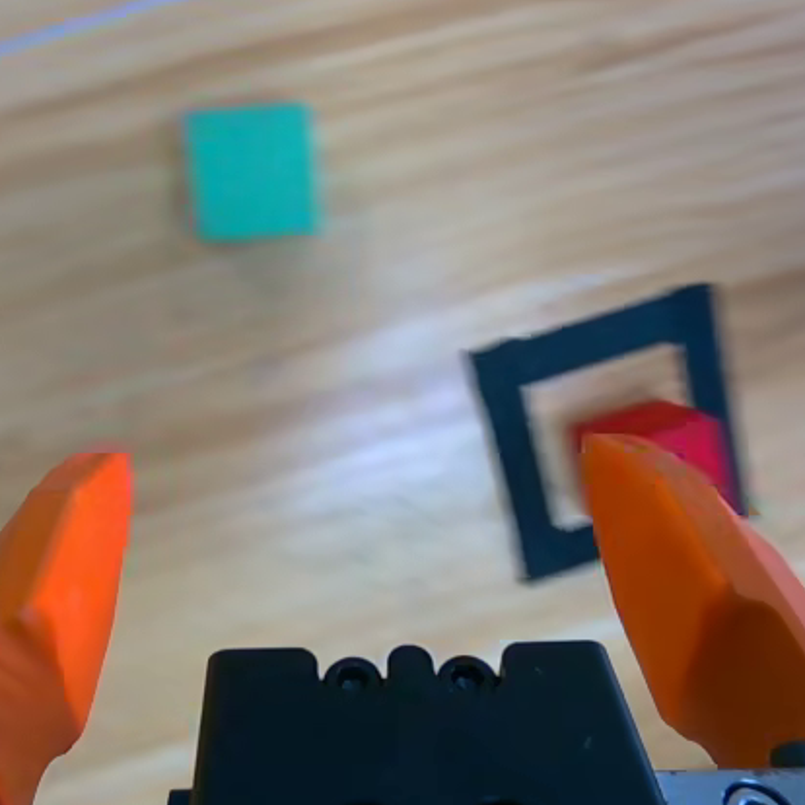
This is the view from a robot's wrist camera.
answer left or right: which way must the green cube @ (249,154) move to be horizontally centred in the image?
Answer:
right
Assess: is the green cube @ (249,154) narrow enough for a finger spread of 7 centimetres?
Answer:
yes
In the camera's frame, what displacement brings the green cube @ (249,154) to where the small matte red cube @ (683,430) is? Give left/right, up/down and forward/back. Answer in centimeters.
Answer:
right by 15.2 / down by 8.8 / forward by 2.8
